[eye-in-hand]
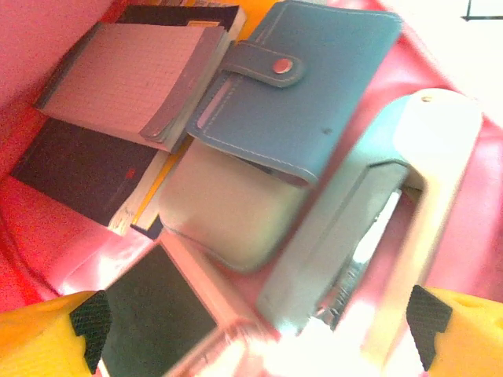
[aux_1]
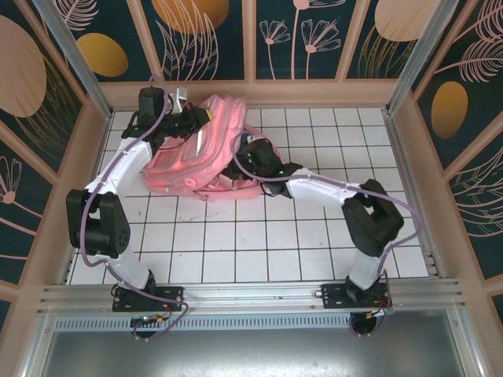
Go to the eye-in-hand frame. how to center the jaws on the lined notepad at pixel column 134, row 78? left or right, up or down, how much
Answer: Left by 3.3 inches; up by 1.8 inches
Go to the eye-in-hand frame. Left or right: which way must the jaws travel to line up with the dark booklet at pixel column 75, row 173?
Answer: Left
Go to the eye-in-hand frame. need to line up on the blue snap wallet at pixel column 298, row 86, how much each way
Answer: Right by 0.9 inches; up by 2.0 inches
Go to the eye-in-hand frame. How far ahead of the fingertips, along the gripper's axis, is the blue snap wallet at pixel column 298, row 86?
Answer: 3.9 inches
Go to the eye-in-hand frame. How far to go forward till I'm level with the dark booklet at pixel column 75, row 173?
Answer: 5.2 inches
